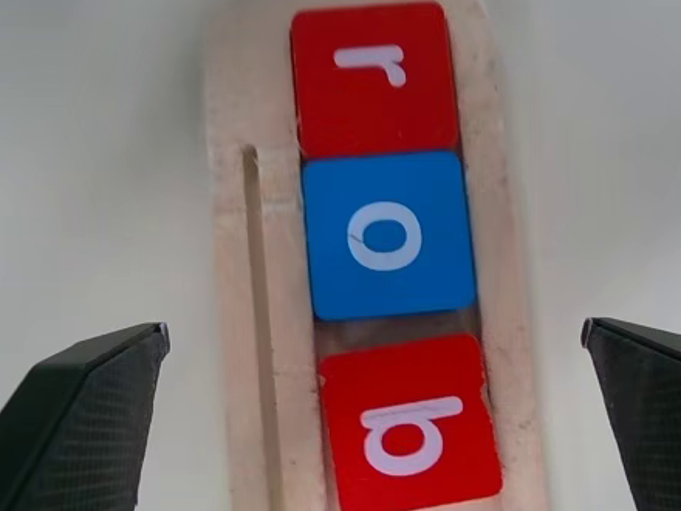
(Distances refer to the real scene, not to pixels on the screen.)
Q1. Between point x=488, y=95 and point x=565, y=123, what's the distance? A rough figure will do.
A1. 2cm

Q2. the depth at point x=339, y=335? A rough figure will do.
A2. 12cm

Q3. Camera-to-point x=488, y=95 range? A rough figure will do.
A3. 13cm

Q4. Give the depth of point x=636, y=332 relative to the camera. A rough figure will do.
A4. 9cm

Q5. How far from the camera would you say point x=565, y=123 is? A rough figure will do.
A5. 14cm

Q6. If I'm looking through this camera, how far away is point x=387, y=329? A rough figure will do.
A6. 12cm

